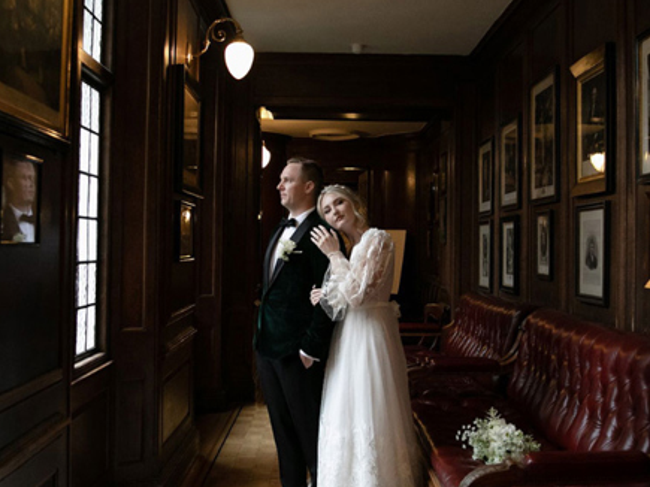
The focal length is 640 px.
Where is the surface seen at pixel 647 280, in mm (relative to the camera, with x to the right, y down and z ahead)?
(1585, 181, 3183)

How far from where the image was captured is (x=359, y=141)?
10.9m

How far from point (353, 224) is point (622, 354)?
135cm

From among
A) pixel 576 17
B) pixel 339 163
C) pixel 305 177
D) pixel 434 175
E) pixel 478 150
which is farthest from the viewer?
pixel 339 163

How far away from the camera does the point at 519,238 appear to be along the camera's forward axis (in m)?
5.10

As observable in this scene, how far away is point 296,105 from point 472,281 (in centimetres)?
256

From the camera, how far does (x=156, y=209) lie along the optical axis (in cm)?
347

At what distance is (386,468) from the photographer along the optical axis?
2.86 meters

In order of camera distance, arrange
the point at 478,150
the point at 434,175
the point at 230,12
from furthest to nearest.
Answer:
the point at 434,175, the point at 478,150, the point at 230,12

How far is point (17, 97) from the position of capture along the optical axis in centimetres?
181

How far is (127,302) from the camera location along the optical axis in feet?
11.2

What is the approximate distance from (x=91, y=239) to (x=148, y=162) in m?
0.53

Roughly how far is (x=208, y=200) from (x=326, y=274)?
2776 mm

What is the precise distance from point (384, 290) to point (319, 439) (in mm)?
784

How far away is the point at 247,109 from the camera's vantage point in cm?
655

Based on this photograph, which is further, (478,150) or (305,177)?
(478,150)

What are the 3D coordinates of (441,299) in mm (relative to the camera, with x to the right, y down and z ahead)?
(1429, 690, 7870)

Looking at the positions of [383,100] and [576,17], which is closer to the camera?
[576,17]

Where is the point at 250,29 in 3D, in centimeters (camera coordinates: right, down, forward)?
(-67, -193, 578)

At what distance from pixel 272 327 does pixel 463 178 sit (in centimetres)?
405

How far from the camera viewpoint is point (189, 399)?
4519mm

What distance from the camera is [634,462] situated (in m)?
2.24

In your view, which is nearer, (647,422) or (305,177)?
(647,422)
